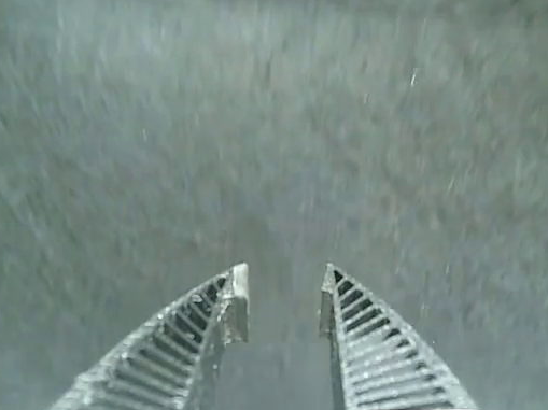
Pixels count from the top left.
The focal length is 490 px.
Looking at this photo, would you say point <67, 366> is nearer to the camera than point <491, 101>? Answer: yes
